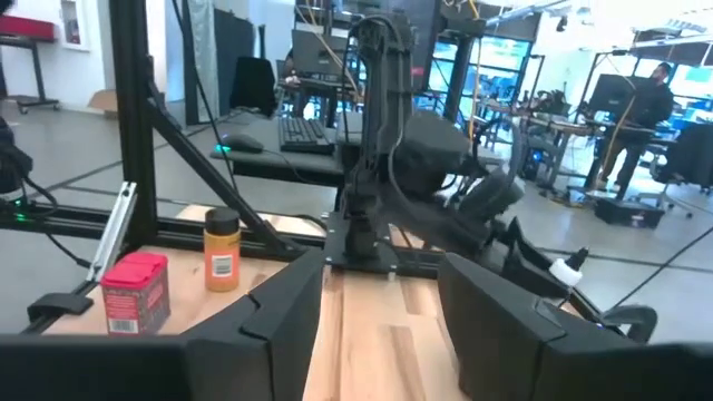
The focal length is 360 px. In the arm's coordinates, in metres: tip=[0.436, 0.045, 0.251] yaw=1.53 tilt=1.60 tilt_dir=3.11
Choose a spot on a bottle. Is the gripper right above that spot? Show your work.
Bottle: pixel (221, 233)
Going straight down, the gripper lands: below the picture
Error right in the picture ≈ -0.167 m
Error up in the picture ≈ 0.342 m
Picture right, in the arm's axes = (cos(yaw), sin(yaw)) = (cos(1.53), sin(1.53)) = (0.041, 0.999)
Picture up, in the arm's axes = (-sin(yaw), cos(yaw)) = (-0.999, 0.041)
Move = error right × picture right + error up × picture up = -0.167 × (0.041, 0.999) + 0.342 × (-0.999, 0.041) = (-0.349, -0.153) m
Goal = tip + move = (0.436, 0.045) + (-0.349, -0.153) = (0.087, -0.108) m
Length of the move = √((-0.349)² + (-0.153)²) = 0.381 m
Lined up (within 0.02 m)? 0.381 ≥ 0.02, so no
